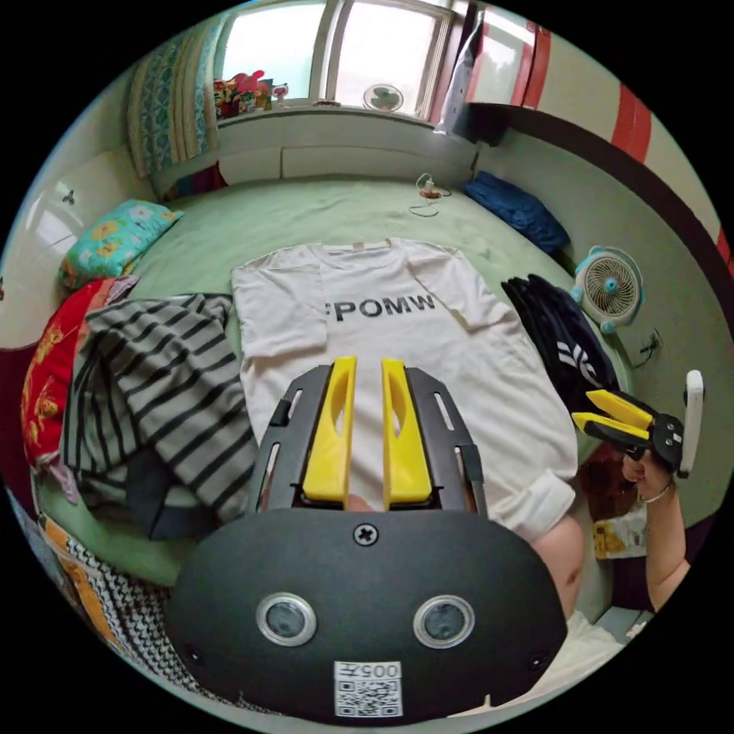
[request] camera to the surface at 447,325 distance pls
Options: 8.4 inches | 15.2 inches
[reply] 15.2 inches
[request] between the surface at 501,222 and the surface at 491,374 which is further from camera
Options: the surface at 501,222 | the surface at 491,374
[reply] the surface at 501,222
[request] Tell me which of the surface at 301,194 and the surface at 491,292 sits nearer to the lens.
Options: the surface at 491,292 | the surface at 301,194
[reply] the surface at 491,292
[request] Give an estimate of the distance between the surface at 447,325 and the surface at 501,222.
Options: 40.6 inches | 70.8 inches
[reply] 40.6 inches
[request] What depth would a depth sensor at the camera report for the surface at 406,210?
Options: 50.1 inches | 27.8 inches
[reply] 27.8 inches
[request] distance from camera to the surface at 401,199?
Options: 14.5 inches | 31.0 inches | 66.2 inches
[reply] 31.0 inches
